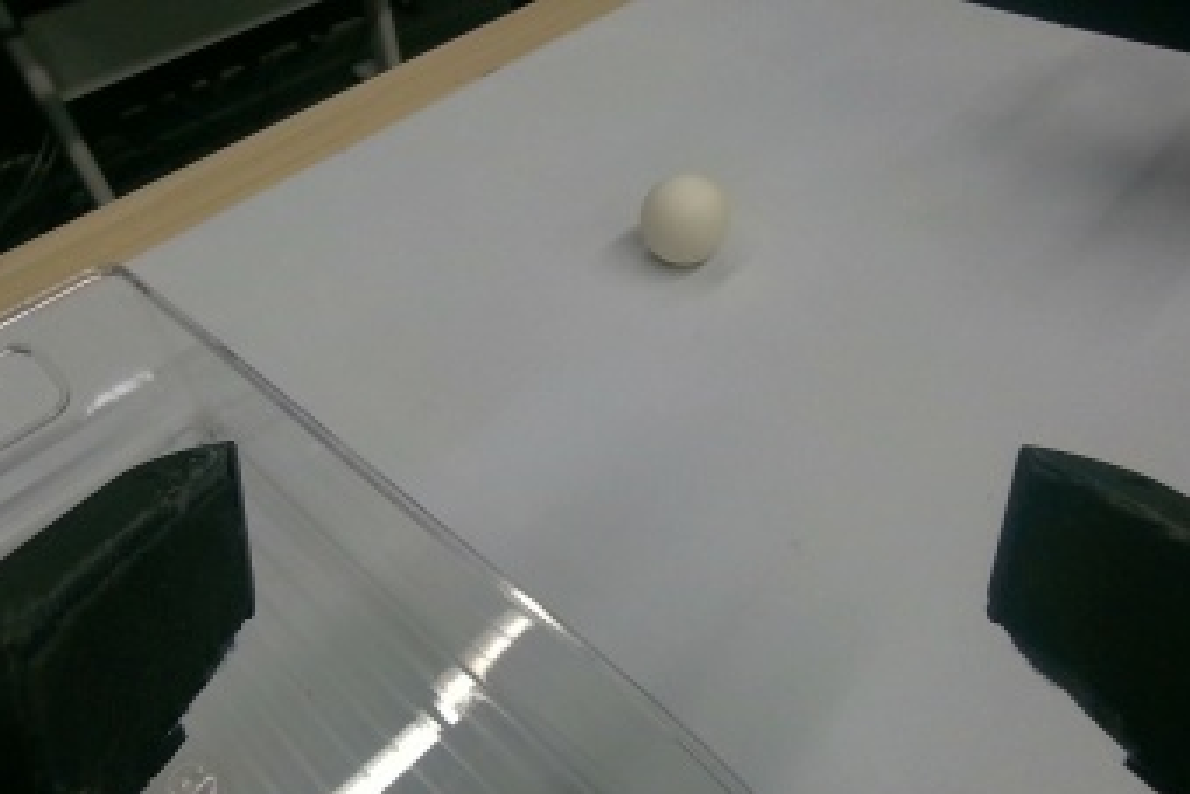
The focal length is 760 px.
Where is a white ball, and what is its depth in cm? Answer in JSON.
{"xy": [684, 208], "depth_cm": 33.3}
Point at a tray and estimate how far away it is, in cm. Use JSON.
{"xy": [411, 711], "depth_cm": 23.1}
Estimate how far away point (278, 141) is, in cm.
50.0
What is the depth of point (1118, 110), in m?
0.435
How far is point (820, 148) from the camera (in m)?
0.429
